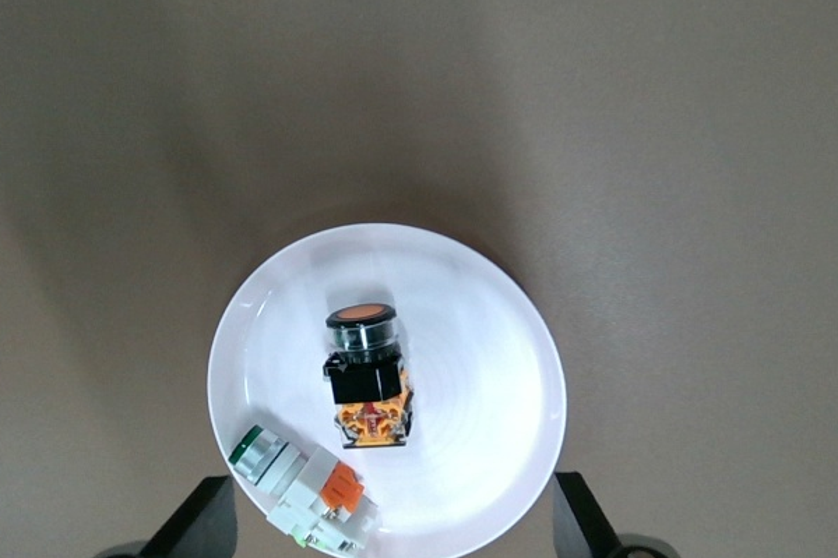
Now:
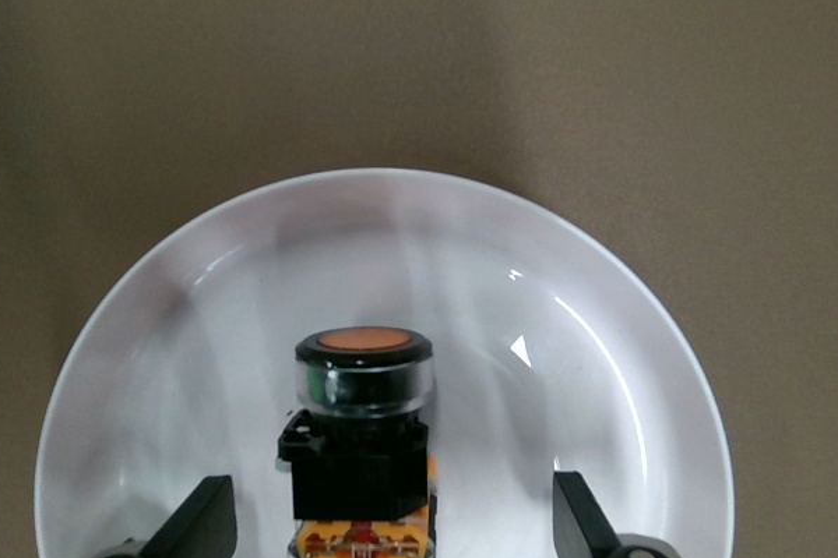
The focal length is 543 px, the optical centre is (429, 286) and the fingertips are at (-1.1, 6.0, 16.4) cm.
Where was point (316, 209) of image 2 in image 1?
[331, 246]
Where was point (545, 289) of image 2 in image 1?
[461, 279]
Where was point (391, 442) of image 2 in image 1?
[378, 362]
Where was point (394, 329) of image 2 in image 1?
[376, 304]
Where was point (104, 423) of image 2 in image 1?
[234, 370]
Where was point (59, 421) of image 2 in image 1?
[214, 371]
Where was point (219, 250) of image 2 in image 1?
[281, 272]
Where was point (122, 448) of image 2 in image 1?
[245, 381]
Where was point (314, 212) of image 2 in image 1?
[330, 247]
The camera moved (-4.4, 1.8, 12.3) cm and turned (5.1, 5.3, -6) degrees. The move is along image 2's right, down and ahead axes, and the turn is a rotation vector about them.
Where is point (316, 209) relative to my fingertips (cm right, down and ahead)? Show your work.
In image 1: (331, 246)
Lens distortion: small
Corrected for the turn = (331, 246) rotated by (-5.1, -5.3, 6) degrees = (281, 281)
Shift in y = 281 - 209 = 72 px
Pixels from centre = 281 - 286 = -5 px
Depth = (focal length · move down - pixels from centre · move ahead) / shift = (543 · 1.8 - (-5) · 12.3) / 72 = (977.4 - (-61.5)) / 72 = 1038.9 / 72 = 14.4 cm
Right of the camera = (x - centre x) · depth / focal length = (316 - 429) · 14.4 / 543 = -3.0 cm
Down from the camera = (y - centre y) · depth / focal length = (209 - 286) · 14.4 / 543 = -2.0 cm
From the fingertips = (right, down, depth) - fingertips = (-3.0, -2.0, 14.4) - (-1.1, 6.0, 16.4) = (-1.9, -8.0, -2.0) cm
Would closing now pinch that exact spot? no
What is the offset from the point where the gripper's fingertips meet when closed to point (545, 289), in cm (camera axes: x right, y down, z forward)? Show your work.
In image 1: (461, 279)
Lens distortion: small
Corrected for the turn = (461, 279) rotated by (-5.1, -5.3, 6) degrees = (409, 328)
Shift in x = 409 - 545 = -136 px
Pixels from centre = 409 - 429 = -20 px
Depth = (focal length · move right - pixels from centre · move ahead) / shift = (543 · (-4.4) - (-20) · 12.3) / (-136) = (-2389.2 - (-246)) / (-136) = -2143.2 / (-136) = 15.8 cm
Right of the camera = (x - centre x) · depth / focal length = (545 - 429) · 15.8 / 543 = 3.4 cm
Down from the camera = (y - centre y) · depth / focal length = (289 - 286) · 15.8 / 543 = 0.1 cm
From the fingertips = (right, down, depth) - fingertips = (3.4, 0.1, 15.8) - (-1.1, 6.0, 16.4) = (4.5, -5.9, -0.6) cm
Would closing now pinch that exact spot? no
